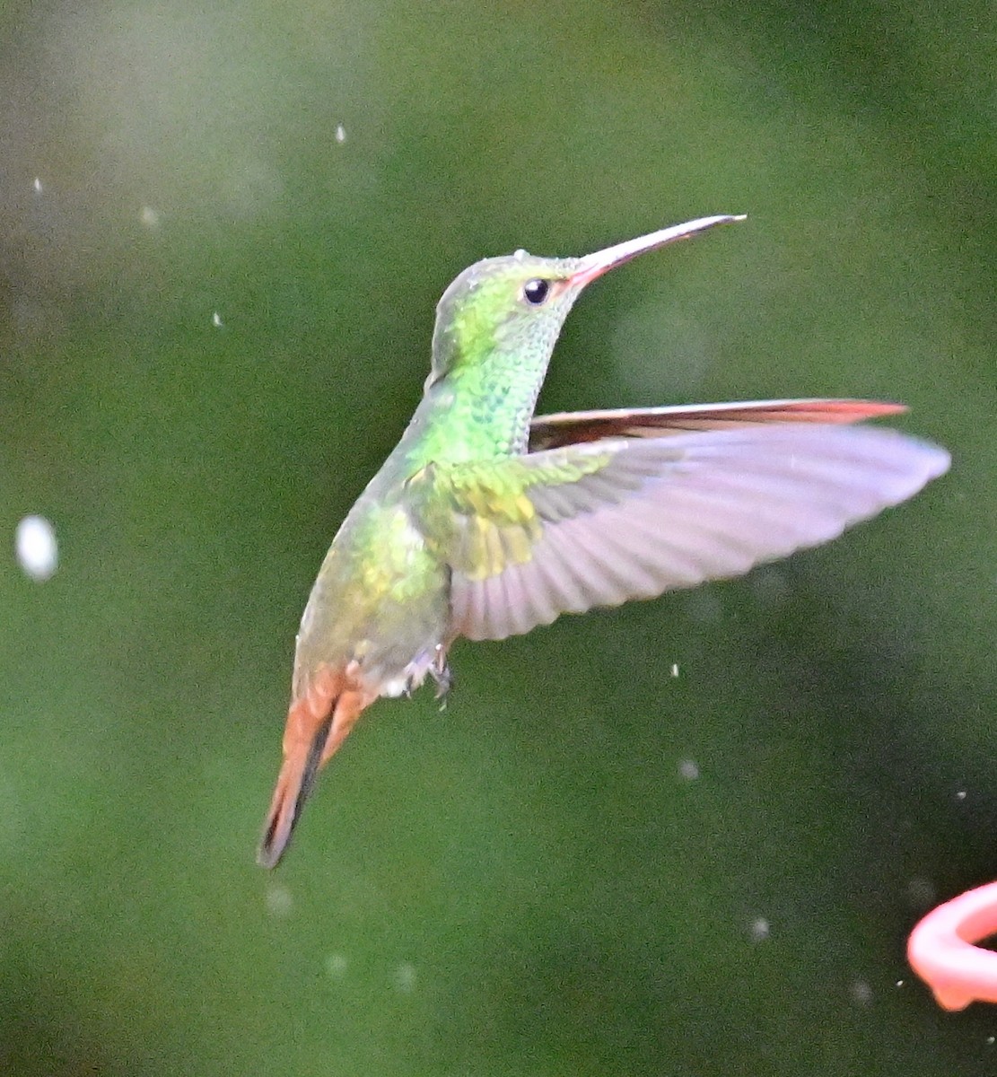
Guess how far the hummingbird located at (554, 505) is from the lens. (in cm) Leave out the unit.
23.4
